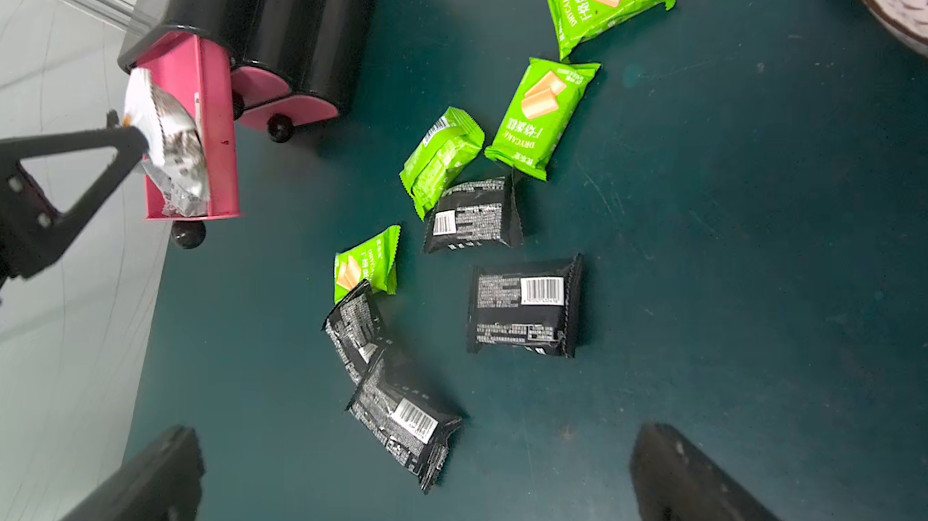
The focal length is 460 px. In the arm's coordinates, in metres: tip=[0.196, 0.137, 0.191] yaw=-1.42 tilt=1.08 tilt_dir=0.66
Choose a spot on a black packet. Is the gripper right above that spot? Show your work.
Black packet: pixel (523, 311)
Going straight down, the gripper lands at: (675, 437)
Offset right in the picture ≈ -0.065 m
Offset up in the picture ≈ 0.064 m
Picture right, in the arm's axes = (cos(yaw), sin(yaw)) = (cos(-1.42), sin(-1.42)) = (0.150, -0.989)
Picture up, in the arm's axes = (-sin(yaw), cos(yaw)) = (0.989, 0.150)
Move = offset right * picture right + offset up * picture up = -0.065 * (0.150, -0.989) + 0.064 * (0.989, 0.150) = (0.054, 0.074) m
Goal = tip + move = (0.196, 0.137) + (0.054, 0.074) = (0.250, 0.211) m
Length of the move = sqrt(0.054^2 + 0.074^2) = 0.092 m
Lined up (within 0.02 m)? 0.092 >= 0.02, so no
